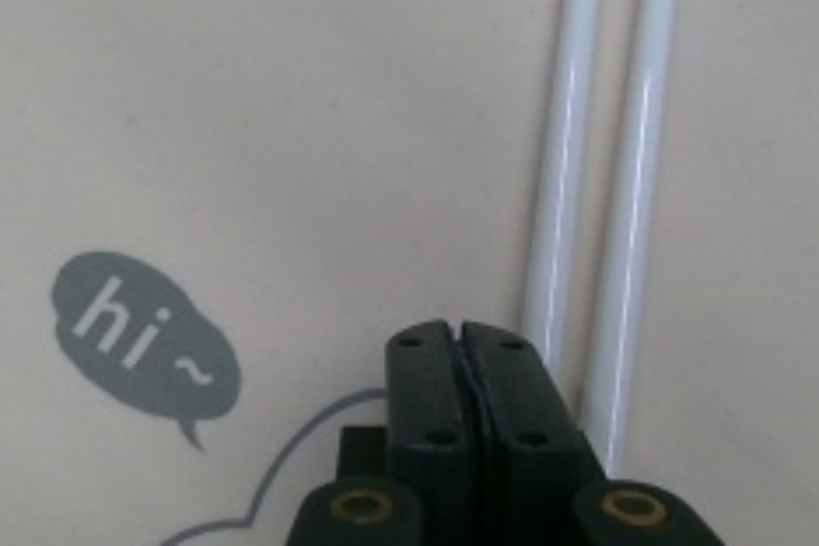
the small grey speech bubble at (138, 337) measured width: 18 mm
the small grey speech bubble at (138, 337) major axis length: 32 mm
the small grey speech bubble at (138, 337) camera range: 112 mm
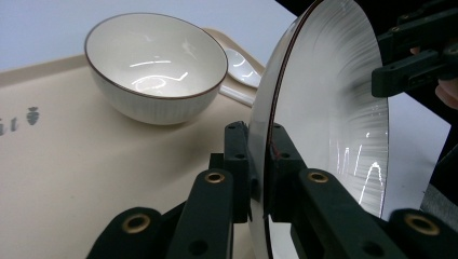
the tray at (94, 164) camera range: 189 mm
